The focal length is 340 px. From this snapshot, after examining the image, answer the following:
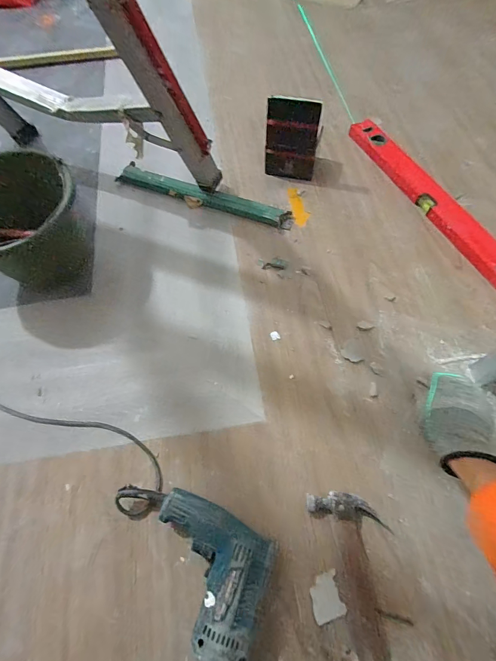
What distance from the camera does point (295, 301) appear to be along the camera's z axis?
0.66m

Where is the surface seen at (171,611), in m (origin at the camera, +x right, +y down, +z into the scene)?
(-0.105, 0.382, 0.465)

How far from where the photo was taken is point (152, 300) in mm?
680

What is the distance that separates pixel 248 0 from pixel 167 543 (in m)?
1.67

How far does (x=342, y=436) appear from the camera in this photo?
556 millimetres

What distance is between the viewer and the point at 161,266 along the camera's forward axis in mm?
699

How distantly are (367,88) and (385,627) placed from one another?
3.885 feet

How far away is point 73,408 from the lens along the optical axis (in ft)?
1.93

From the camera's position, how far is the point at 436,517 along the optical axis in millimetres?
497

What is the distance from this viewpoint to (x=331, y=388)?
1.916ft

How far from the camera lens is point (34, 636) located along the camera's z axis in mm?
456

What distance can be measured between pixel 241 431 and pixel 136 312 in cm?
31.1

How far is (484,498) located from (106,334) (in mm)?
631

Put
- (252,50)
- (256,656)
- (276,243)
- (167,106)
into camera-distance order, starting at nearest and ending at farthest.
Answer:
1. (256,656)
2. (167,106)
3. (276,243)
4. (252,50)

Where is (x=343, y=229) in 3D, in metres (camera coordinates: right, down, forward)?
(0.207, -0.220, 0.742)

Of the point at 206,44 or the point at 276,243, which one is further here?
the point at 206,44

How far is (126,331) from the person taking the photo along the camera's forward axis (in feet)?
2.18

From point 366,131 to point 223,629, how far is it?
102.1cm

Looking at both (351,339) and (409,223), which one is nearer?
(351,339)

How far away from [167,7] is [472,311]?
1.62m

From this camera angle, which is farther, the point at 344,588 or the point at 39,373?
the point at 39,373

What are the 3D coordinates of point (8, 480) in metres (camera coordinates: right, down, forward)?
(-0.380, 0.237, 0.540)

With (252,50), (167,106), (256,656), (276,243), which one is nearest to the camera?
(256,656)
